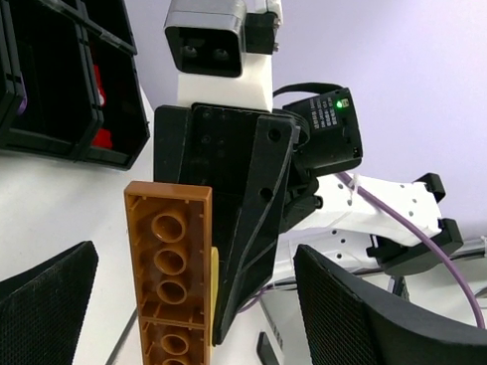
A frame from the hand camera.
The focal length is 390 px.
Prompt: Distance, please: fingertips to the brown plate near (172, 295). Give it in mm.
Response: 29

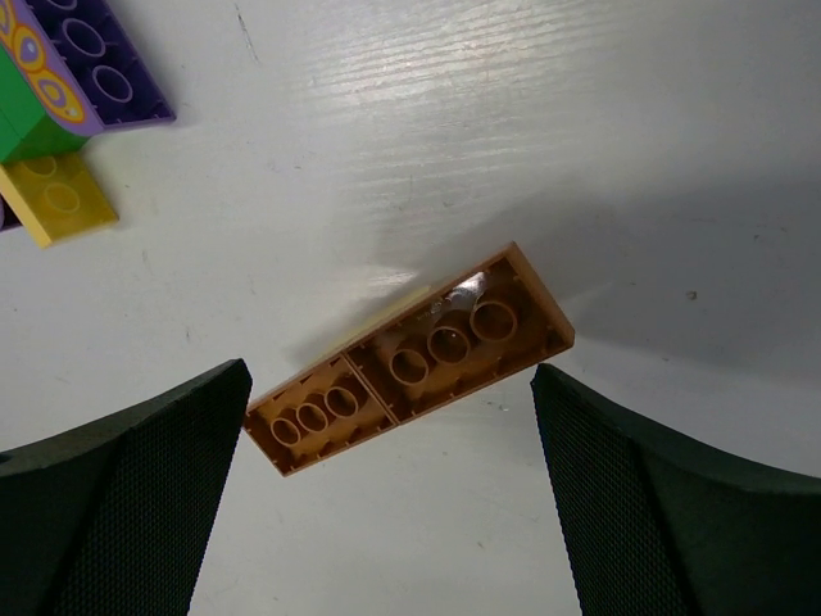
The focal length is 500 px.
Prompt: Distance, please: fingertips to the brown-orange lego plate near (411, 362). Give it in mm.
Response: 9

